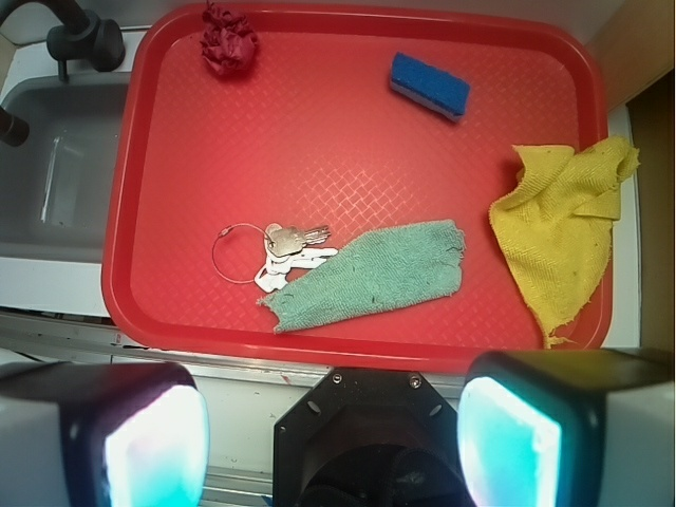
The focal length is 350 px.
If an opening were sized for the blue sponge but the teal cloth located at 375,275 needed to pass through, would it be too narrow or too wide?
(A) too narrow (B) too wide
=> A
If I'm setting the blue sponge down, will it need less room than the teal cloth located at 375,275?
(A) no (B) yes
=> B
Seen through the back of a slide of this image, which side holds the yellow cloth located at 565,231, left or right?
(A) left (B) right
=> A
